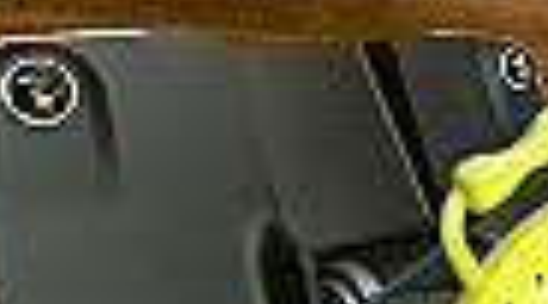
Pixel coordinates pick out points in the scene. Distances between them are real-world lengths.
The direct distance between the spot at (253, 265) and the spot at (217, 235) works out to 38 millimetres.
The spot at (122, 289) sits 423 millimetres from the camera.
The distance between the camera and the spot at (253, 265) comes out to 450 millimetres.
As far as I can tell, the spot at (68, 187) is 438 millimetres from the camera.
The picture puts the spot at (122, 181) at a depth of 451 millimetres.
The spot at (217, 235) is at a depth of 453 millimetres.
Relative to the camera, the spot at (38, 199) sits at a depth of 429 millimetres.
